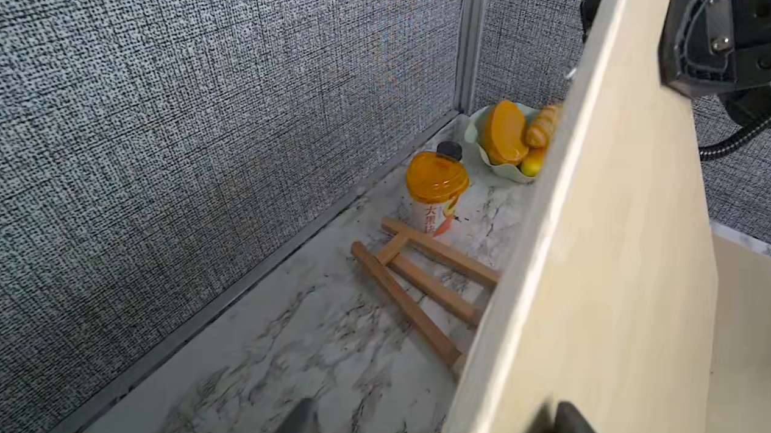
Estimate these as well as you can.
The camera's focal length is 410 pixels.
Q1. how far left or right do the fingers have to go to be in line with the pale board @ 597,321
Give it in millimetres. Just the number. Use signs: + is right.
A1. 48

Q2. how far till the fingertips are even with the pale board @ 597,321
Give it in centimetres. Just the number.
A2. 2.7

